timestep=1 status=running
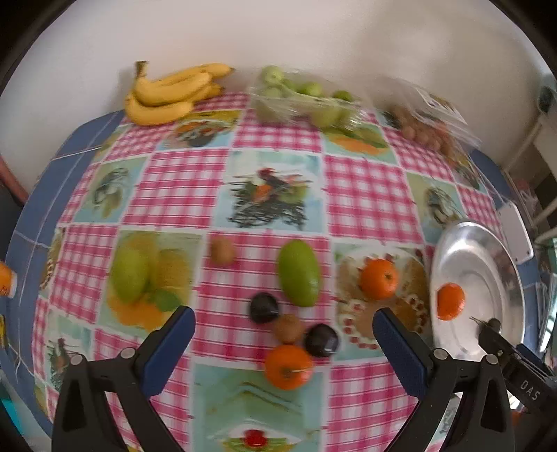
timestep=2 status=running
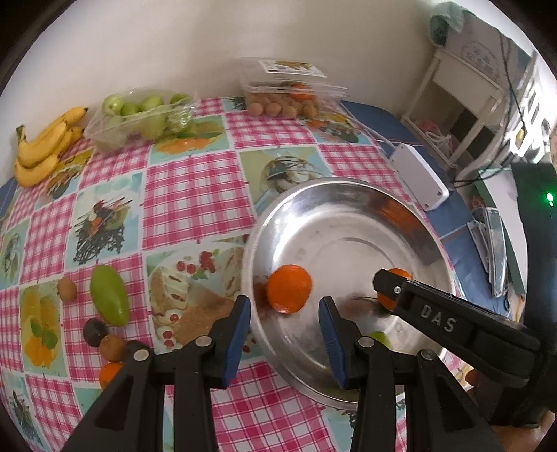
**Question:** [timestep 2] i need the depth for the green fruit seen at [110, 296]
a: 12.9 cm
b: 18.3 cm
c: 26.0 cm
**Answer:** a

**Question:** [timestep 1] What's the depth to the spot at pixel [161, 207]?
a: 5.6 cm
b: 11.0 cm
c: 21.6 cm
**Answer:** c

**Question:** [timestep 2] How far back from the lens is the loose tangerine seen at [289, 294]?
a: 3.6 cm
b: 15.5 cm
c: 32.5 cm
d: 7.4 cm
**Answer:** b

